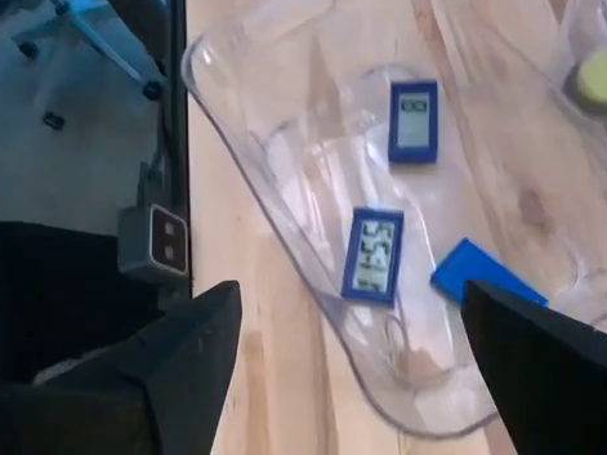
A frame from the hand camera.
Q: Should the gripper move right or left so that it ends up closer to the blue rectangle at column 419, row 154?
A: right
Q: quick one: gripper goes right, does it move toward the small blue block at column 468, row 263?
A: yes
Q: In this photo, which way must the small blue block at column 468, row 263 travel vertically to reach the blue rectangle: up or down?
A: up
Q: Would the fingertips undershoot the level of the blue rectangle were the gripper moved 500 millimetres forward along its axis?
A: no
